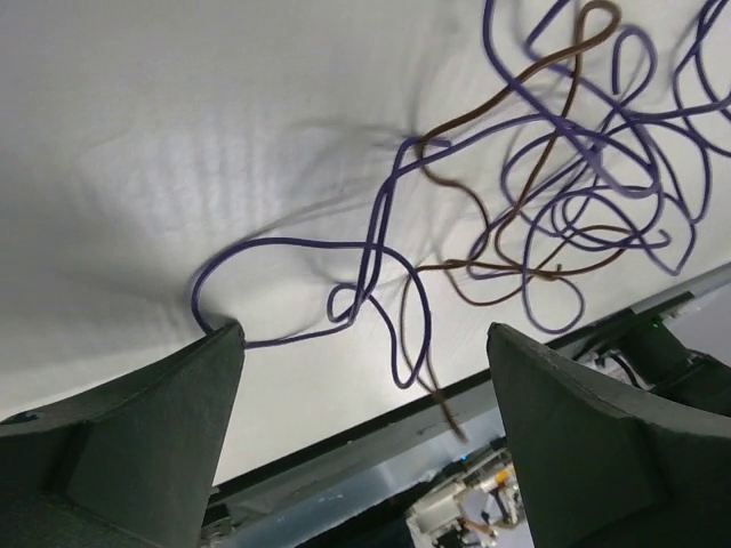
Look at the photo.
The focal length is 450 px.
Input: Would you say the surface at <11, 185> lies more than 2.2 in from where the camera is?
Output: yes
Input: What distance is the surface at <422, 184> from the camera at?
Output: 5.2 in
Input: Need depth of the surface at <424, 478> from the camera.
Output: 35.4 in
Input: Camera distance of the surface at <398, 311>?
Output: 7.7 in
Input: what depth is the surface at <259, 444> at
Output: 10.0 in
